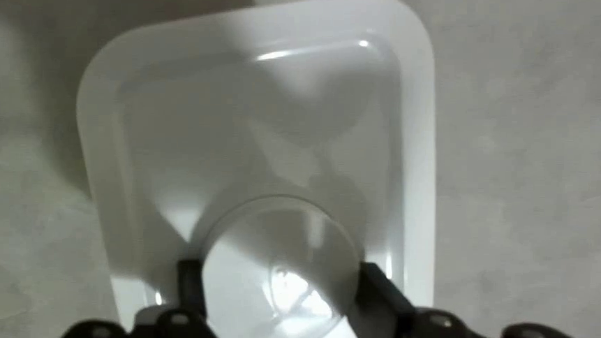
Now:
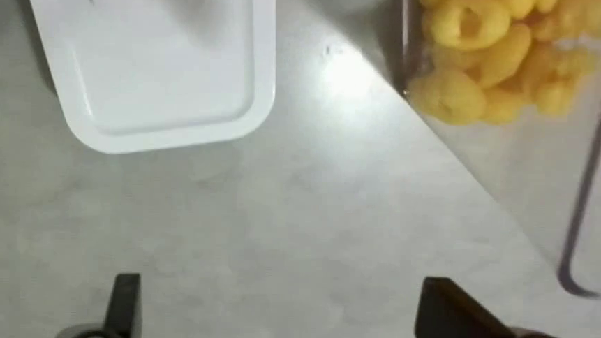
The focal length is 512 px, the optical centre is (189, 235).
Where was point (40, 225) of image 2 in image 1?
out of view
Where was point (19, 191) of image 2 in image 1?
out of view
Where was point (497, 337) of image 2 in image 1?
on the gripper
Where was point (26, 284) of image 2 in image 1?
out of view
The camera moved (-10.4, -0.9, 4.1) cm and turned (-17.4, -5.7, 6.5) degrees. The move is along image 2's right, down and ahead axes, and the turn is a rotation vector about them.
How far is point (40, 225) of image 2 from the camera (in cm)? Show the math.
Same point in image 1: out of view, so can't triangulate
Estimated depth ≈ 34.1 cm
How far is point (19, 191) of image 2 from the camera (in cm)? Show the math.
Same point in image 1: out of view, so can't triangulate
Estimated depth ≈ 32.3 cm
